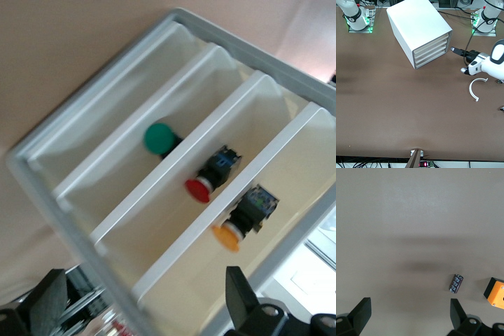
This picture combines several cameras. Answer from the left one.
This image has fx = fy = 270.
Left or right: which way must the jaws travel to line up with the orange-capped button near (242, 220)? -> From what I can see, right.
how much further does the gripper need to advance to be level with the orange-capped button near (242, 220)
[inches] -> Around 6.0 inches to go.
